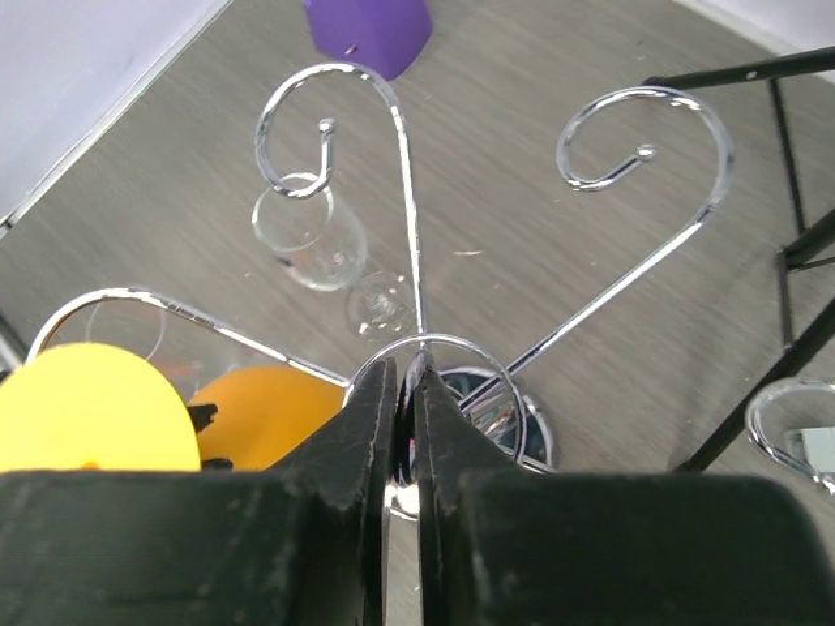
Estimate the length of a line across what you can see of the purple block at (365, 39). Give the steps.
Physical span ≈ 12.0 cm
Endpoints: (313, 39), (427, 39)
Apparent span = 427 − 313 = 114 px
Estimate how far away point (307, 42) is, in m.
0.625
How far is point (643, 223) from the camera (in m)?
0.504
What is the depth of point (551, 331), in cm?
49.4
